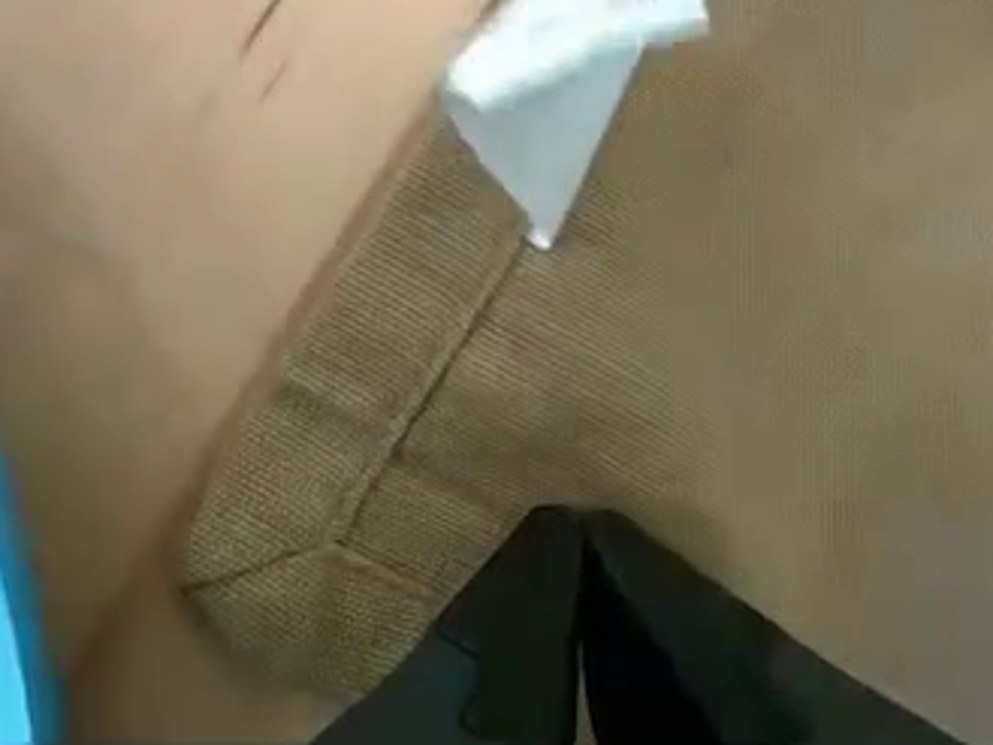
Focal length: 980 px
In the frame, are the jaws right or left of the cloth at (967, 333)?

left

Given the location of the small white tag at (611, 4), what camera-frame translation (left/right, up/down, forward/back) would bring the cloth at (967, 333) to it?

left 4.5 centimetres, up 3.5 centimetres, back 1.2 centimetres

